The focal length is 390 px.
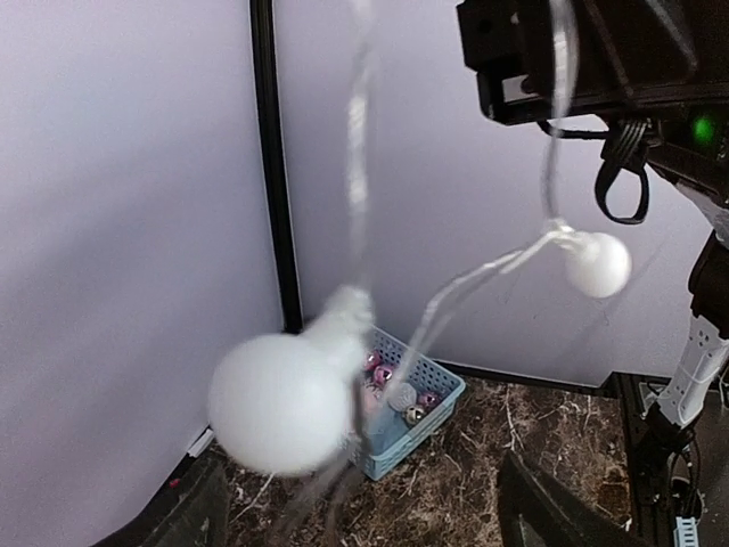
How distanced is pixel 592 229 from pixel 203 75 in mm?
671

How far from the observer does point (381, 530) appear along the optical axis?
46.5 cm

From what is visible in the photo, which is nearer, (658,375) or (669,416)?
(669,416)

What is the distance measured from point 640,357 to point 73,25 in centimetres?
105.6

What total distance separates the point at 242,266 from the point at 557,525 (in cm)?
69.4

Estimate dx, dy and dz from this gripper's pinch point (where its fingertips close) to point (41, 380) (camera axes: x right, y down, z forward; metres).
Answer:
(-0.356, 0.065, 0.239)

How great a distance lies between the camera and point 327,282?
832mm

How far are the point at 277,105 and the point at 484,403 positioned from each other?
2.173ft

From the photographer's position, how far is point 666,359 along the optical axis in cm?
62.0

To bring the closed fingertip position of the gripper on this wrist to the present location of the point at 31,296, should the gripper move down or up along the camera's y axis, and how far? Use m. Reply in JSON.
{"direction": "up", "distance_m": 0.031}

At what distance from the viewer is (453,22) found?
496 mm

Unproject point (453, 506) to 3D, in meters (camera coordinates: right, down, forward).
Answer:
(0.144, 0.336, 0.488)

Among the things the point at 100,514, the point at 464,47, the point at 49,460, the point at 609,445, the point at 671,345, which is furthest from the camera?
the point at 671,345

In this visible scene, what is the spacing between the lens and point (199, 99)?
51.3 cm

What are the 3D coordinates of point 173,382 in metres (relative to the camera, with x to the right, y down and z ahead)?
(-0.286, 0.170, 0.557)

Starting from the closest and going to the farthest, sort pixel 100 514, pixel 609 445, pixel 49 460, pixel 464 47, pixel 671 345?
1. pixel 464 47
2. pixel 49 460
3. pixel 100 514
4. pixel 609 445
5. pixel 671 345

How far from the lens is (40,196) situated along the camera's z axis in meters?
0.311

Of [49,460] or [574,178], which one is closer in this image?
[49,460]

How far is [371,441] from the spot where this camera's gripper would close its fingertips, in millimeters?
551

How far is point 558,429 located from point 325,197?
60.6 cm

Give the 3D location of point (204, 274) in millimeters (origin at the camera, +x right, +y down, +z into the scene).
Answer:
(-243, -1, 601)

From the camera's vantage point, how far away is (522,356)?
2.444ft

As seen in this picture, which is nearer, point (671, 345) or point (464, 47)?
point (464, 47)

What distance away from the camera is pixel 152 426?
0.512m

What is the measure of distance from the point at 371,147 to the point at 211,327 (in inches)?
16.35

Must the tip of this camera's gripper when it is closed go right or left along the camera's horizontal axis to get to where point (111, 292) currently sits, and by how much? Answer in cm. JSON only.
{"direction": "left", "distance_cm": 30.9}

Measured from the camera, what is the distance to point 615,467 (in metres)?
0.495
